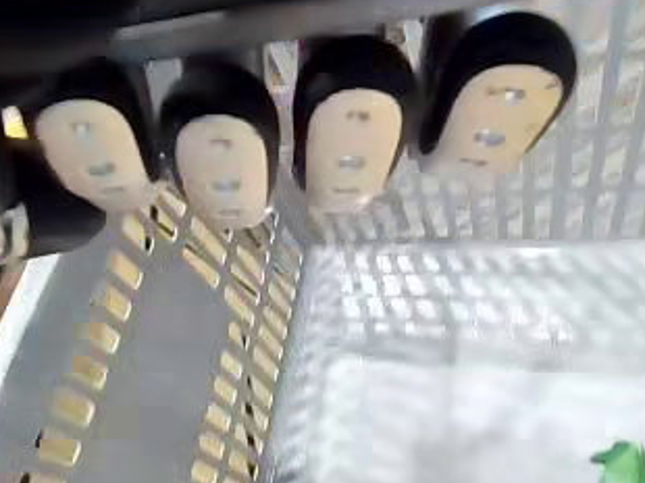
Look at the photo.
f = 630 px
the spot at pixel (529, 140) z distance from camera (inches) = 3.6
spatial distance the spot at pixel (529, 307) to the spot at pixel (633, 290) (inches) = 1.9
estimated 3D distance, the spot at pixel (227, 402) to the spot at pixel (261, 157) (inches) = 9.5
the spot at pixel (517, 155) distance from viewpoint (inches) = 3.8
